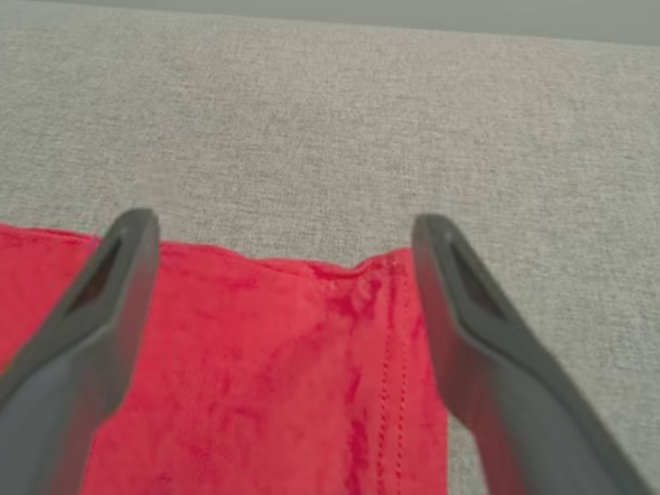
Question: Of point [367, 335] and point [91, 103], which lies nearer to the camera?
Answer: Point [367, 335] is closer to the camera.

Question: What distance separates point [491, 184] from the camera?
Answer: Estimated at 10.2 in.

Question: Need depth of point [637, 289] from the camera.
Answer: Depth: 9.1 in.

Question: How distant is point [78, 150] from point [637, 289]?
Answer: 8.4 in

